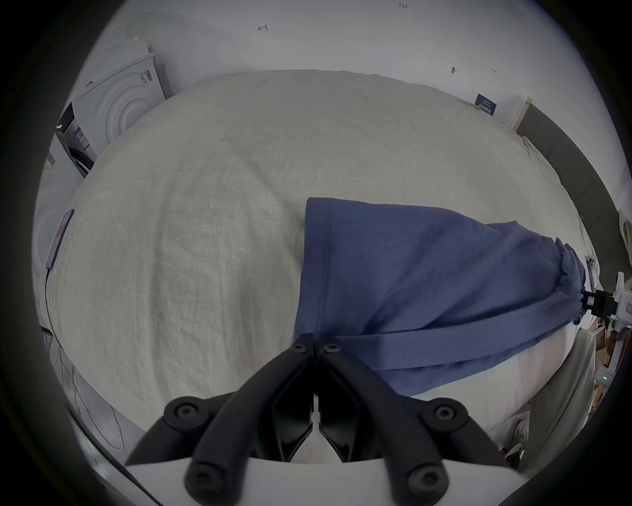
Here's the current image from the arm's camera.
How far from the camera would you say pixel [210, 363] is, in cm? 10.5
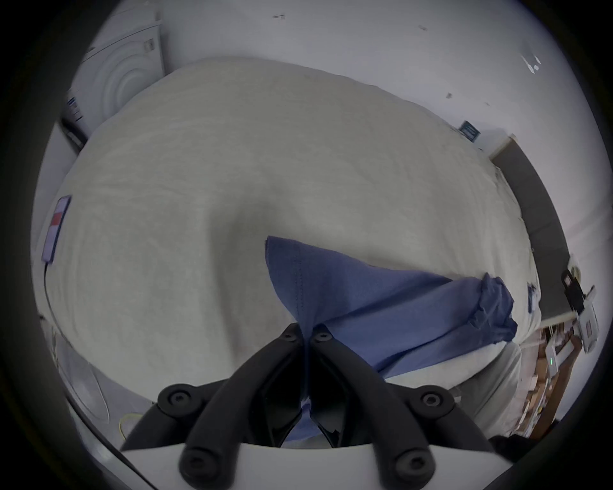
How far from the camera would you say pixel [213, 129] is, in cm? 27.8
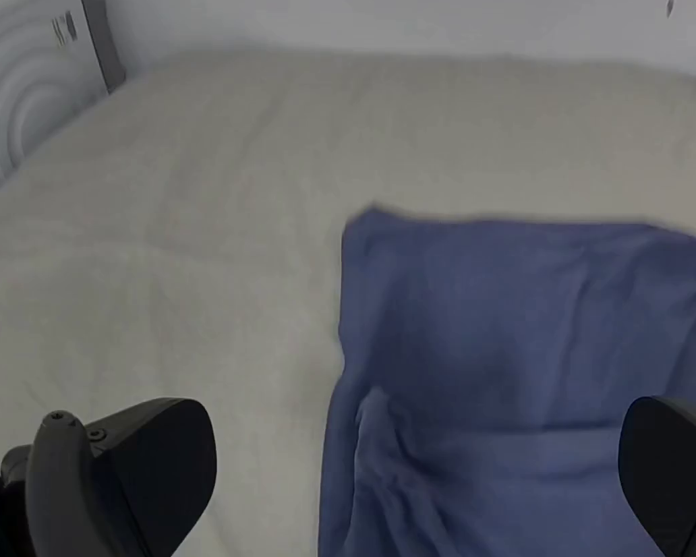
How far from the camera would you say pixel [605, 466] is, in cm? 21.2
